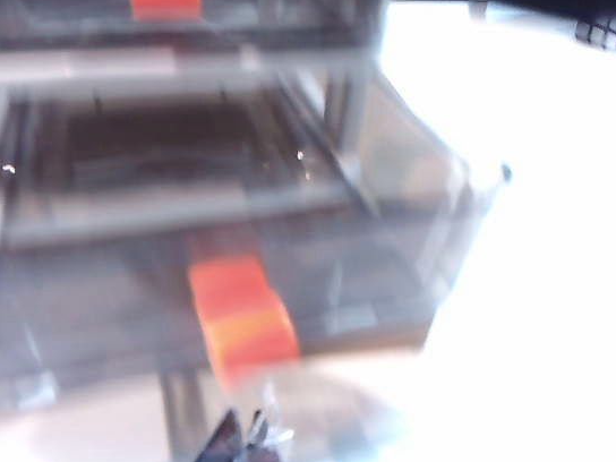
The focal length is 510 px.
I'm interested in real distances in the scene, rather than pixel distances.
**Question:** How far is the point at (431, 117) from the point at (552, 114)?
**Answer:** 0.116 meters.

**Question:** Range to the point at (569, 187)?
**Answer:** 0.379 meters.

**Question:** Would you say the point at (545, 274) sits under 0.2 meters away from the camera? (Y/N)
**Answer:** N.

